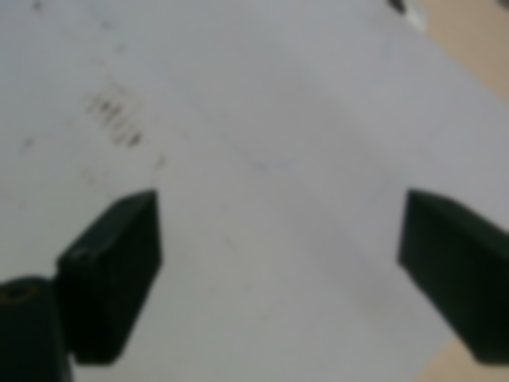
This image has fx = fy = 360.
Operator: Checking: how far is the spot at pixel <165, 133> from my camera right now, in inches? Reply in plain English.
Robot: 12.9 inches from the camera.
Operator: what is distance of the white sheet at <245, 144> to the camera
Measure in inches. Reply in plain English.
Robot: 12.7 inches.
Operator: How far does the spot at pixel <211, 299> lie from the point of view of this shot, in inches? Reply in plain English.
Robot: Maybe 11.9 inches.
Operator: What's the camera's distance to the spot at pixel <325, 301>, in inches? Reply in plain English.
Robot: Close to 11.7 inches.
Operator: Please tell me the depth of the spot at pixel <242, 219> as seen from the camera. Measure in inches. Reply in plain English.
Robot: It's about 12.3 inches away.
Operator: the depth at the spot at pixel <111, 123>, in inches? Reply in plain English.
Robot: Estimated at 13.0 inches.
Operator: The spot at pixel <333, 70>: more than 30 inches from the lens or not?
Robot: no
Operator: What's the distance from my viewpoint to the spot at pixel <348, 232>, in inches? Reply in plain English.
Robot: Around 12.1 inches.
